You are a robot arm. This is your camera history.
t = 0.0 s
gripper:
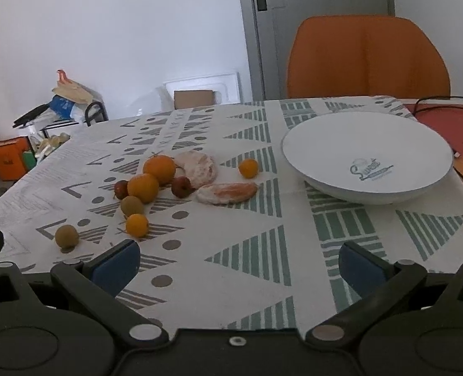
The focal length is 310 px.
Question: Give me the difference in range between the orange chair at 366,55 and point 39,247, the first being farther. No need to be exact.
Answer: 460 mm.

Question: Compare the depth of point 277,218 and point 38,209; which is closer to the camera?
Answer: Point 277,218.

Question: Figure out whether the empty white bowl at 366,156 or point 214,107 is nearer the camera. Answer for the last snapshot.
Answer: The empty white bowl at 366,156.

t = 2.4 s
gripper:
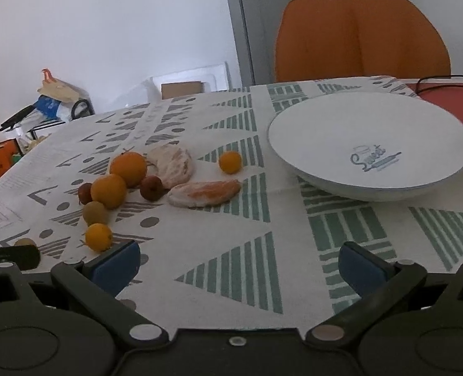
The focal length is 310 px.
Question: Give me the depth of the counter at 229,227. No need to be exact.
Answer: 259 mm.

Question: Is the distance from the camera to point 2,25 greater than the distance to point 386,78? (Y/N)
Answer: Y.

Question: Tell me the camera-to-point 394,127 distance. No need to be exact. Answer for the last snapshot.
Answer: 318 mm.

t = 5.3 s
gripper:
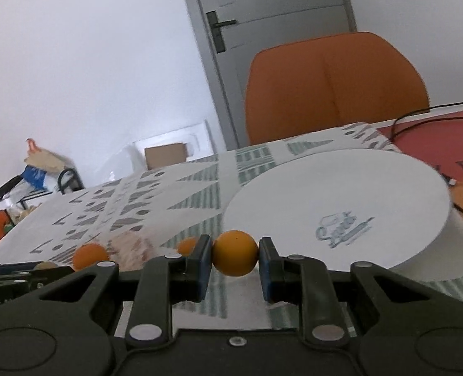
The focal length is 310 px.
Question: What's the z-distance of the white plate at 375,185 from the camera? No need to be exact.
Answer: 303 mm.

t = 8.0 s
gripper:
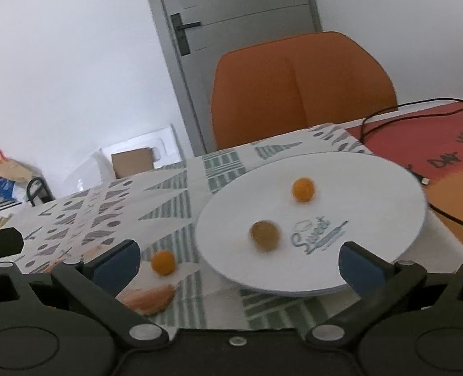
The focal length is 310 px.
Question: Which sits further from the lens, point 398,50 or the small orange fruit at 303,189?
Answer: Point 398,50.

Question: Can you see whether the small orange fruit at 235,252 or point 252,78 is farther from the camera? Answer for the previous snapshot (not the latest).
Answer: Point 252,78.

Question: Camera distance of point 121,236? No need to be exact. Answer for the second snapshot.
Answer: 273 mm.

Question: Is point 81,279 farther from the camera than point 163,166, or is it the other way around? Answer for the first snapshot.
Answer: Point 163,166.

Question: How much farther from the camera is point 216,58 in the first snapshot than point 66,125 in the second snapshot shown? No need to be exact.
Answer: 1124 mm.

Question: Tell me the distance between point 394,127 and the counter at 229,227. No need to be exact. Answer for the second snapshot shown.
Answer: 222 mm.

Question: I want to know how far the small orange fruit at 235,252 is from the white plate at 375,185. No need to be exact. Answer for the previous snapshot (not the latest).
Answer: 237 mm.

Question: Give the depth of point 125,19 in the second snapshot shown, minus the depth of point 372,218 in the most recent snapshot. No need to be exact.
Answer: 1303 mm.

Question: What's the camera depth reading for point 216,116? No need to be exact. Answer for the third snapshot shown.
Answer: 1755 mm.

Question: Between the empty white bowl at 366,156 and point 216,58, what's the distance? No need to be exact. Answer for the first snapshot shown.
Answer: 1562 mm.

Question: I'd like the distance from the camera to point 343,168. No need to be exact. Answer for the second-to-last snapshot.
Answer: 336 mm.

